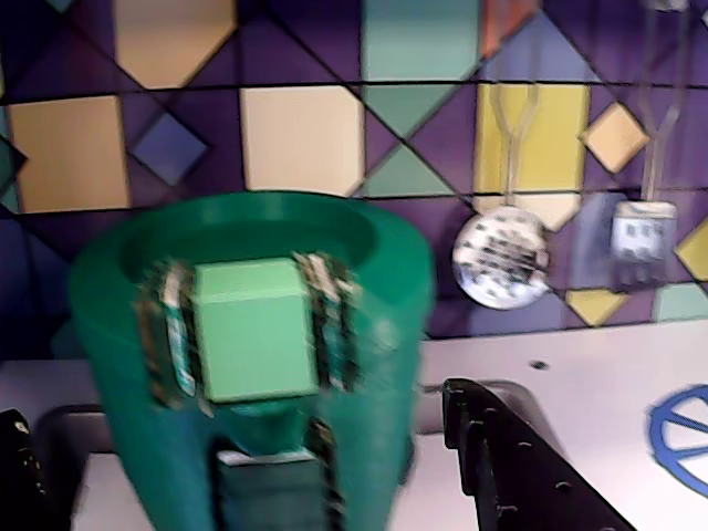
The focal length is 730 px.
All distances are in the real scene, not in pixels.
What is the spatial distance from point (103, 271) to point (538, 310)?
0.808 feet

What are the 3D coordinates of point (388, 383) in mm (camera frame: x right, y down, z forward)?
(2, 29, 176)

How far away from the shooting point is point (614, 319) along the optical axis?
0.38 metres

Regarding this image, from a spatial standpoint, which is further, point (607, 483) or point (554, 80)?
point (554, 80)

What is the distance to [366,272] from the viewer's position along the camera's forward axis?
179 millimetres

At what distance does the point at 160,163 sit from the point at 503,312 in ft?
0.60

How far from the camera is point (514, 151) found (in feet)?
1.09

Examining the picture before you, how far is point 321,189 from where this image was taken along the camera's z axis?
1.060ft

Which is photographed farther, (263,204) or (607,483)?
(607,483)

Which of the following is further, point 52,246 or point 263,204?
point 52,246

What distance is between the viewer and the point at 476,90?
0.32m

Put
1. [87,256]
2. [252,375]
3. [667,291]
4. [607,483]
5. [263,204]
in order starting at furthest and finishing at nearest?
[667,291] > [607,483] > [263,204] > [87,256] > [252,375]

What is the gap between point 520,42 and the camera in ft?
1.02

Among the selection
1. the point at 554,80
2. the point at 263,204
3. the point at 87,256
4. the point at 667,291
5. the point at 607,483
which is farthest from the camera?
the point at 667,291

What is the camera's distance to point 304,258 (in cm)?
14.0

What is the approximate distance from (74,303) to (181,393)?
5.7cm

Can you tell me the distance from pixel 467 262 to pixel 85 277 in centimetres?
19.0

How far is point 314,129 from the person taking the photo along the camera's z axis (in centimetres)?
31.1

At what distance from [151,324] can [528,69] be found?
240 mm

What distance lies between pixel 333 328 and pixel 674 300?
1.000ft

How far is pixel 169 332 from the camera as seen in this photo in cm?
12.4

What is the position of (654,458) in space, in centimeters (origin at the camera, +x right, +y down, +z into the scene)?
(11.1, 8.0, 28.5)

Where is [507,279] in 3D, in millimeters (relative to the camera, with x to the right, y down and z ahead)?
(59, 8, 337)
